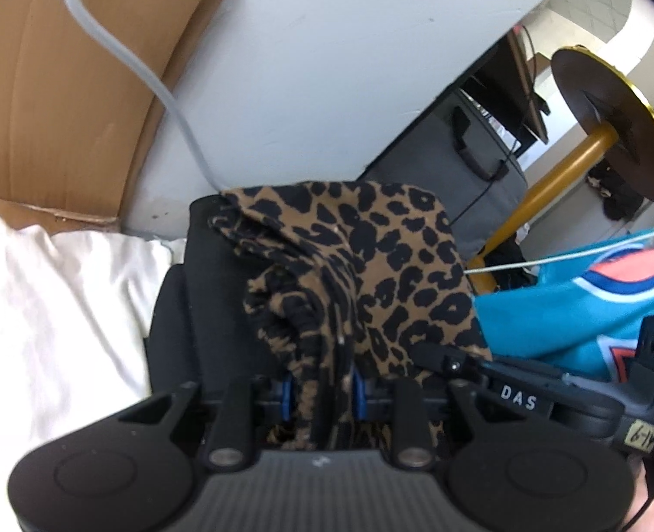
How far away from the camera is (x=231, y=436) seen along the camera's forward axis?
6.4 centimetres

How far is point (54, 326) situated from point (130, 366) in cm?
5.4

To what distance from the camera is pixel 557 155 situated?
1.476 metres

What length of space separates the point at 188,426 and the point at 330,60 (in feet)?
0.762

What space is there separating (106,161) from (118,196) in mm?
34

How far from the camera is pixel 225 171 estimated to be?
236mm

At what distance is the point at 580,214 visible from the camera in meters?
1.887

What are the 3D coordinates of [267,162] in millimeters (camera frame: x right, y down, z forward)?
(-48, -85, 248)

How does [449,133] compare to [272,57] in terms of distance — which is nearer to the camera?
[272,57]

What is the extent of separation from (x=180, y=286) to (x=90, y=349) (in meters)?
0.072

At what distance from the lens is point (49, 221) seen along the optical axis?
0.169 metres

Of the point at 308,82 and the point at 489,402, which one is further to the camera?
the point at 308,82

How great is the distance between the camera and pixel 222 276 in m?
0.196

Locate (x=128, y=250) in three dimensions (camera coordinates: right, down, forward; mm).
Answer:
(-144, -14, 201)

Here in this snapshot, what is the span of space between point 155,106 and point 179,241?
0.370ft

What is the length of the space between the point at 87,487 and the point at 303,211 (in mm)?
191

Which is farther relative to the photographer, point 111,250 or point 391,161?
point 391,161

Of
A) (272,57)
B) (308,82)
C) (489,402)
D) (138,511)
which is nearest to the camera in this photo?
(138,511)

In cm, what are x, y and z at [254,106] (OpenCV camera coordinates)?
(-5.1, -11.5, 20.5)

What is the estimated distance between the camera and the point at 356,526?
38 mm

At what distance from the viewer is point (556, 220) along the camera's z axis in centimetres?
202.6

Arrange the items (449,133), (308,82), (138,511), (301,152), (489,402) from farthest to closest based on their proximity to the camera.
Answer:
(449,133) > (301,152) > (308,82) > (489,402) > (138,511)

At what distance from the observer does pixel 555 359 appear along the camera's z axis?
229 mm
